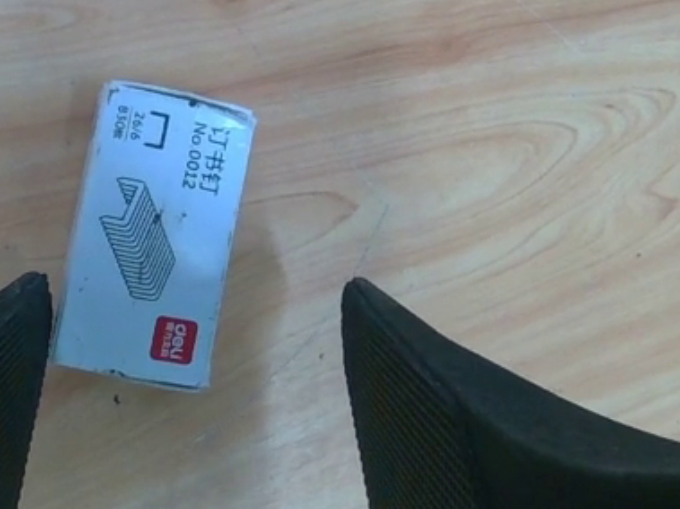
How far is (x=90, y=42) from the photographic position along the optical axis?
152 mm

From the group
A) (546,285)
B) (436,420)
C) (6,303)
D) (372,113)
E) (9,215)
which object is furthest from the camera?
(546,285)

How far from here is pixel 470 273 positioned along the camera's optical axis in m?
0.191

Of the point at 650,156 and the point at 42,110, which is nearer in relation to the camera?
the point at 42,110

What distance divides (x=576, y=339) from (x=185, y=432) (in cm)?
9.9

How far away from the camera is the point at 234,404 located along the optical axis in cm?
16.9

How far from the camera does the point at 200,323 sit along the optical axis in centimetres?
14.0

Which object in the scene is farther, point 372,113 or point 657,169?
point 657,169

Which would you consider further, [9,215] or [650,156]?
[650,156]

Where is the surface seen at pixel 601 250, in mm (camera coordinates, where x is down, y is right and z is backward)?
(-2, 63, -206)

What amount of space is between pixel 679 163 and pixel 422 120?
7.4 cm

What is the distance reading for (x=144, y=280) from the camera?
137 millimetres

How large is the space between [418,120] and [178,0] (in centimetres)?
6.2

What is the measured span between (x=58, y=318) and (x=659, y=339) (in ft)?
0.497

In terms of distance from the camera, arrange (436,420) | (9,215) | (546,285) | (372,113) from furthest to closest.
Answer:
(546,285), (372,113), (9,215), (436,420)

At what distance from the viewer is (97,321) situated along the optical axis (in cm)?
13.6

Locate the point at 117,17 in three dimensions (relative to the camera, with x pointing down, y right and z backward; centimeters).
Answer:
(-5.0, -4.6, -15.4)

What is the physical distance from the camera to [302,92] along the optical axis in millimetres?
172

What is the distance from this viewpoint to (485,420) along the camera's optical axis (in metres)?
0.086

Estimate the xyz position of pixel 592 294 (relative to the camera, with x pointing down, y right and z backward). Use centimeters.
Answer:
(0.9, 6.0, -20.5)

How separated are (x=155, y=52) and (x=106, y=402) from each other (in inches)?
2.92

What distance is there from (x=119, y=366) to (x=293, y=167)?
6.0 centimetres

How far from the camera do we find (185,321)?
0.458ft
